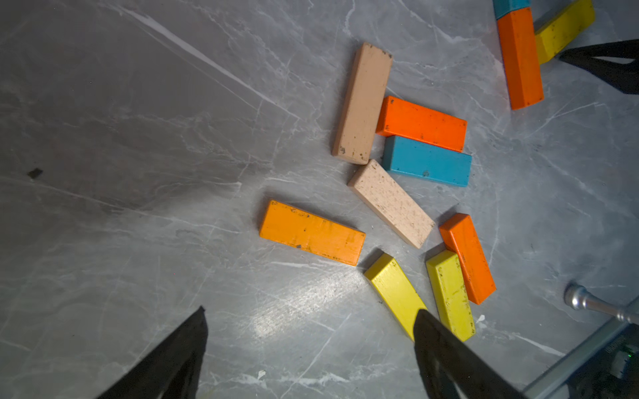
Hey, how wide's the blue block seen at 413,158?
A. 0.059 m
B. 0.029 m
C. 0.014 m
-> B
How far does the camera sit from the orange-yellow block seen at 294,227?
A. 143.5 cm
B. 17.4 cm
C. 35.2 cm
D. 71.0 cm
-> B
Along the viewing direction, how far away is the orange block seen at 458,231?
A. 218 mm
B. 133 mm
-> A
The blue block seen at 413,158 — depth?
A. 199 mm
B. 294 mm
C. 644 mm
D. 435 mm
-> A
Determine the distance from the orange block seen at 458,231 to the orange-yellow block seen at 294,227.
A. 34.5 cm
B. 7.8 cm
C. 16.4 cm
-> C
